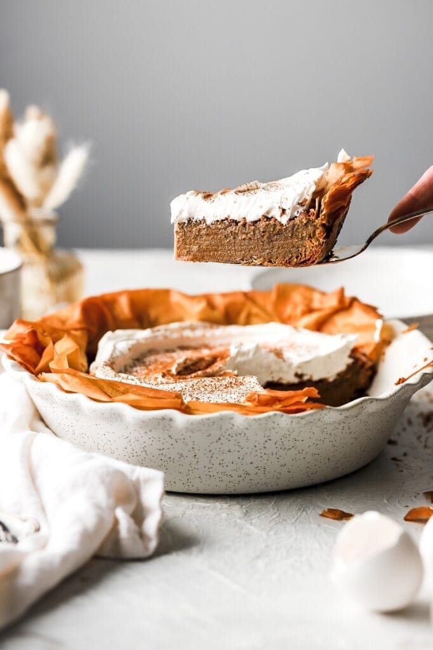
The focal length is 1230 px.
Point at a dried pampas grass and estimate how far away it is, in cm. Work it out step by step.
Location: (68, 176)
Endpoints: (49, 209), (86, 143)
Apparent span = sqrt((86 - 49)^2 + (209 - 143)^2) = 76 px
Real span: about 6.5 cm
Distance from the camera = focal length * real span / apparent span = 1230 * 6.5 / 76 = 105.2 cm
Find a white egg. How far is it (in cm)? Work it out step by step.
Location: (377, 563)
Endpoints: (353, 517), (400, 608)
Apparent span = sqrt((400 - 353)^2 + (608 - 517)^2) = 102 px
Real span: about 4.6 cm
Distance from the camera = focal length * real span / apparent span = 1230 * 4.6 / 102 = 55.5 cm
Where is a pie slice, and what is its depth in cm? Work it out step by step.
Location: (268, 218)
Endpoints: (174, 241), (370, 174)
Apparent span = sqrt((370 - 174)^2 + (241 - 174)^2) = 207 px
Real span: about 12.0 cm
Distance from the camera = focal length * real span / apparent span = 1230 * 12.0 / 207 = 71.3 cm
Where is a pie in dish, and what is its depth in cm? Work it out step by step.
Location: (235, 360)
Endpoints: (96, 356), (373, 368)
Apparent span = sqrt((373 - 96)^2 + (368 - 356)^2) = 277 px
Real span: about 17.3 cm
Distance from the camera = focal length * real span / apparent span = 1230 * 17.3 / 277 = 76.8 cm
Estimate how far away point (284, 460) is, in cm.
65.8
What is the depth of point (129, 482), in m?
0.620
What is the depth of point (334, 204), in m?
0.703
